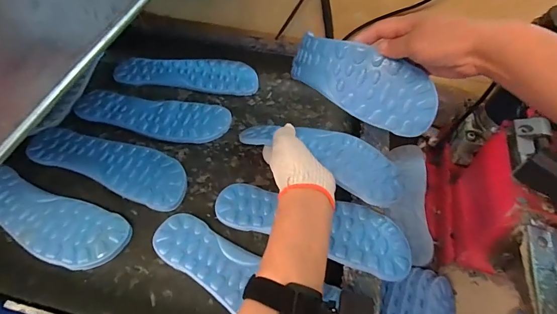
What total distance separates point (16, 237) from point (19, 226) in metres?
0.014

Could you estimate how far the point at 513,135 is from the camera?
0.407 m

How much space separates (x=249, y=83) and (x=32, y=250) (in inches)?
15.25

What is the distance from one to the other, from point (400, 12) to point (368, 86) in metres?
0.286

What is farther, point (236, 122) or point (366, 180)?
point (236, 122)

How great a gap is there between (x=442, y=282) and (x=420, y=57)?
31.3 cm

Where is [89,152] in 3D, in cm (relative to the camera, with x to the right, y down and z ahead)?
(-27.7, -0.6, 51.2)

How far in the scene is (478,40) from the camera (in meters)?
0.301

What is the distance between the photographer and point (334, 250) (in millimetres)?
422

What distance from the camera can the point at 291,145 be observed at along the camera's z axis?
380 mm

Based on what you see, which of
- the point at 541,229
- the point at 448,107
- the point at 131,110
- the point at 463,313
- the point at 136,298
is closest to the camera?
the point at 541,229

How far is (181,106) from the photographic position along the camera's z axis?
22.48 inches

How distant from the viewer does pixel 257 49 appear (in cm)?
65.7

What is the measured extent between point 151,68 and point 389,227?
481mm

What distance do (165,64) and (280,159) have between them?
0.364 m

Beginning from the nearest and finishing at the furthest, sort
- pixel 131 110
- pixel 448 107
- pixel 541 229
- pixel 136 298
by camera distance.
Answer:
pixel 541 229, pixel 136 298, pixel 131 110, pixel 448 107

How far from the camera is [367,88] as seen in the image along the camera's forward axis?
40.6 cm

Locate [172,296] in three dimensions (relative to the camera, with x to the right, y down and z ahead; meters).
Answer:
(-0.122, 0.160, 0.401)

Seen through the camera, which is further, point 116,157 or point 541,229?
point 116,157

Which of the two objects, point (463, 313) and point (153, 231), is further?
point (463, 313)

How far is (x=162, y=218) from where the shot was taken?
453mm

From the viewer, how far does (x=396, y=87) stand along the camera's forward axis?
39.9cm

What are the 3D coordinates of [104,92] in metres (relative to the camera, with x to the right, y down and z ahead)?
(-0.292, -0.107, 0.584)
